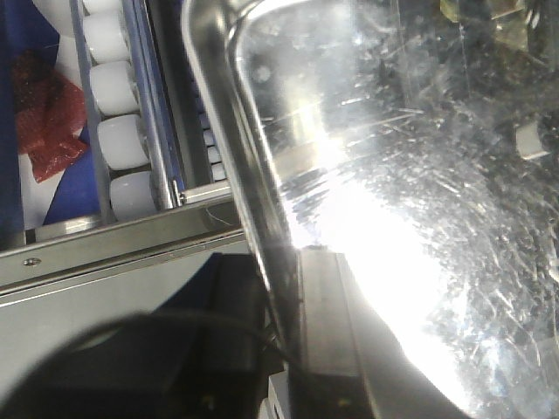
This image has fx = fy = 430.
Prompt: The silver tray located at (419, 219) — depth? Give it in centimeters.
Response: 14.6 cm

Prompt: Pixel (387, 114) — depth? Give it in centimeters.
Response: 14.7 cm

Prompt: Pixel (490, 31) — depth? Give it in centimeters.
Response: 15.5 cm

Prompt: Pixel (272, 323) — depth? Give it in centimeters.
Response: 10.2 cm

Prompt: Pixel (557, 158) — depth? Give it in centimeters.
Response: 15.7 cm

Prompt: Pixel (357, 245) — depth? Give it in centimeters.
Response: 14.2 cm

